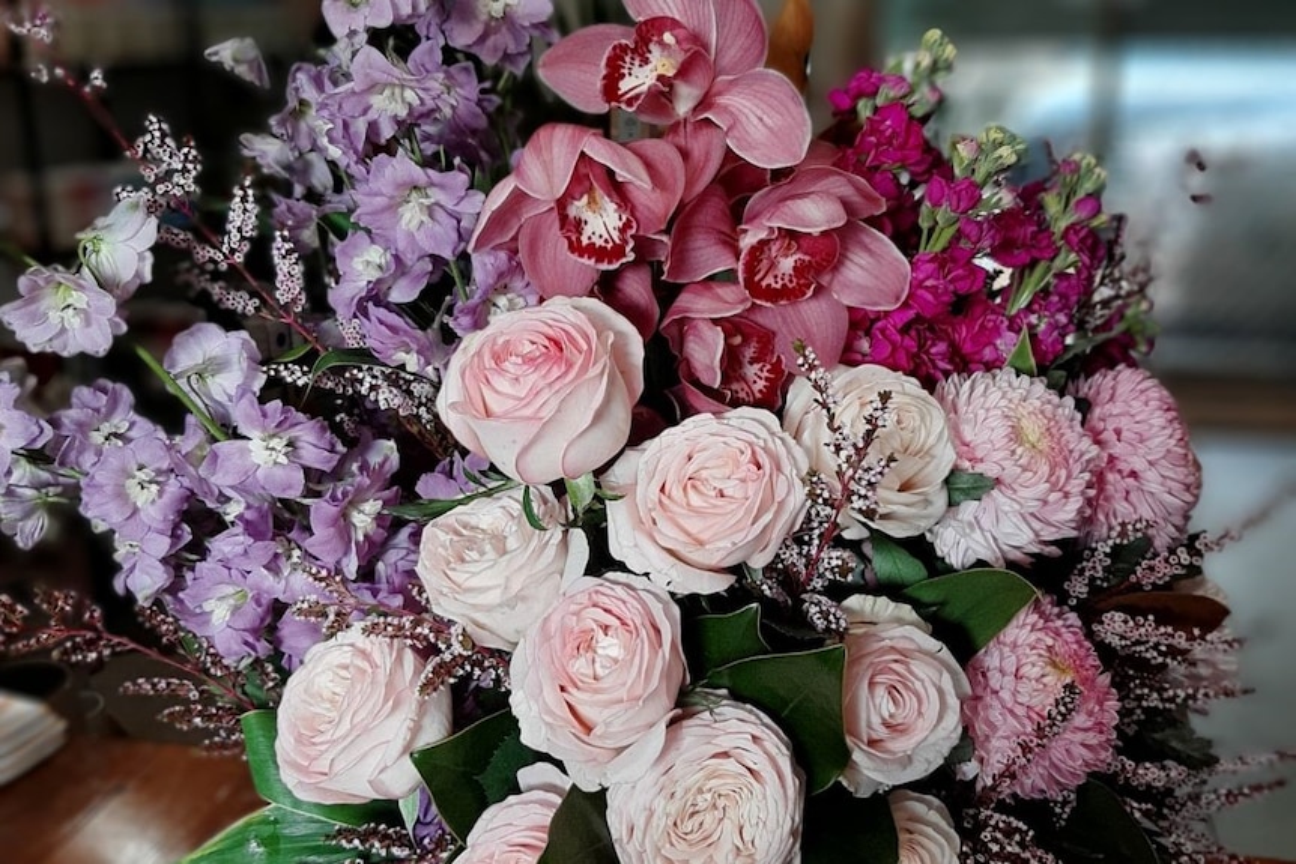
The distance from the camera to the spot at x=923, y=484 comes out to 0.634 metres.
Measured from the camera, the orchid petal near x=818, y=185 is 0.646 metres away.
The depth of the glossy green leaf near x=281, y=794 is 0.678 metres.
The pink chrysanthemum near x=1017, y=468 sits 0.635 metres from the camera.
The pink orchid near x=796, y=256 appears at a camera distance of 0.650 metres.
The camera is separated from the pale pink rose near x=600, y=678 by 0.594 metres.
